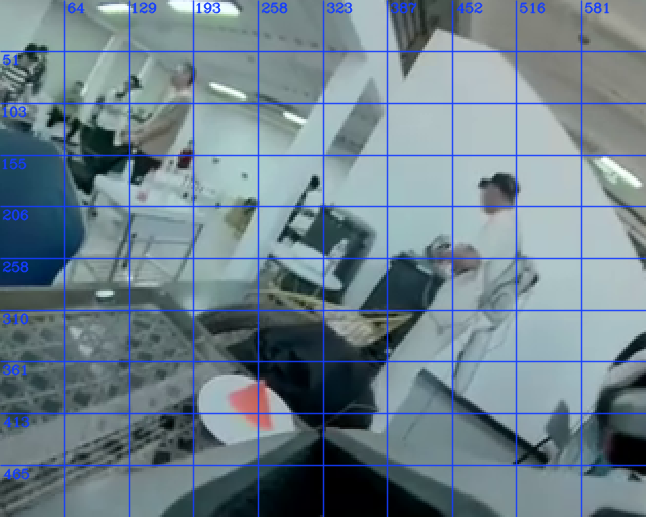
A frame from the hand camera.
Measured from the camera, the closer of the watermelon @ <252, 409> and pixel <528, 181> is the watermelon @ <252, 409>.
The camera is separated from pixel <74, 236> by 0.63 m.
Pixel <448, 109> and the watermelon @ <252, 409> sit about 3.72 m from each other.
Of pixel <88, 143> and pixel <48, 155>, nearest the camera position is pixel <48, 155>.
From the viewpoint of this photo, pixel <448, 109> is 3.17 m away.
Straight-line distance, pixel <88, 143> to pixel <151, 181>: 3.90 m.
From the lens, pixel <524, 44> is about 4.74 m away.
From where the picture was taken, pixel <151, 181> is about 1.65 m away.
